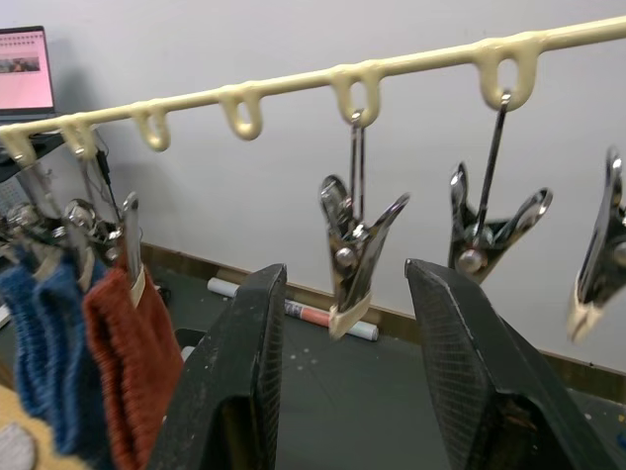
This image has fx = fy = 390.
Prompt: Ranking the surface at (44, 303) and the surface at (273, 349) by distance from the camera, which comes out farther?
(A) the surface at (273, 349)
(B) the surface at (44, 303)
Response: (B)

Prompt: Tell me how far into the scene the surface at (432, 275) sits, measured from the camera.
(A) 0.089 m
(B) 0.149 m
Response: (A)

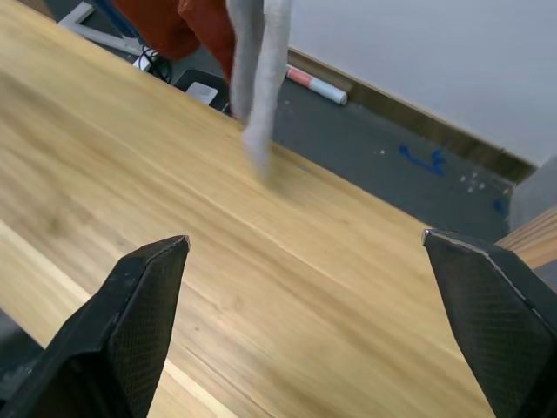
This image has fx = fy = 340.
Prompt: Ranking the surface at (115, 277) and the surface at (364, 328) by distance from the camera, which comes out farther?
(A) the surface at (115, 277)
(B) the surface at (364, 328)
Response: (B)

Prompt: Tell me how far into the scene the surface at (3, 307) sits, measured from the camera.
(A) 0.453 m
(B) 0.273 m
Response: (B)

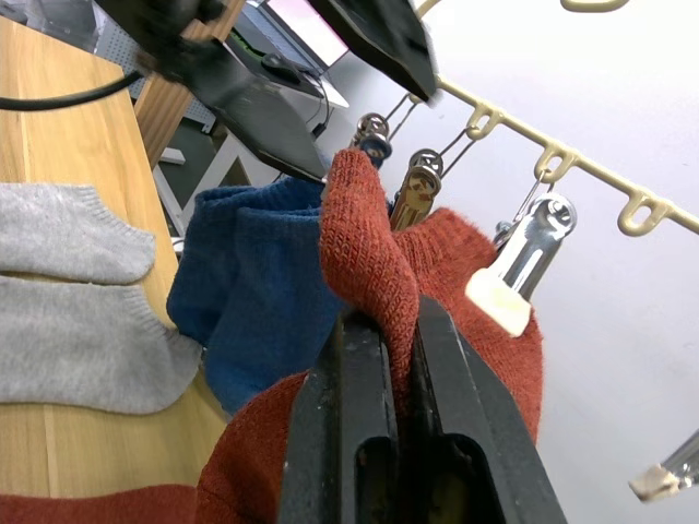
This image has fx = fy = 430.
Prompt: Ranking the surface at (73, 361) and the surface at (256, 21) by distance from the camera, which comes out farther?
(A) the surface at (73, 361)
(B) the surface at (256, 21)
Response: (B)

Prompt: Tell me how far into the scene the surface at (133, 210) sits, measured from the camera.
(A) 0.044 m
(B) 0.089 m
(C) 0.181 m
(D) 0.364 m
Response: (D)

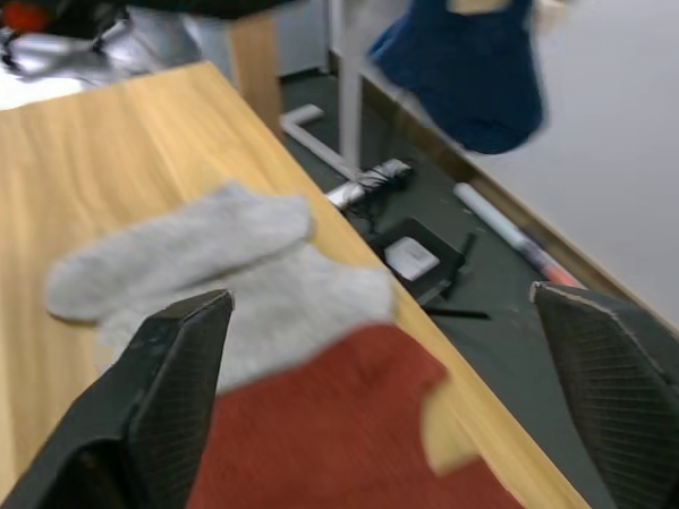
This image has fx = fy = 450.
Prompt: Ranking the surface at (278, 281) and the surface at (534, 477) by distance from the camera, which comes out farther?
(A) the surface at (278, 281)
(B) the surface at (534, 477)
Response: (A)

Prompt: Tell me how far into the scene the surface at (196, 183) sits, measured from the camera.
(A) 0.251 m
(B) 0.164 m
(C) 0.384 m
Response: (C)

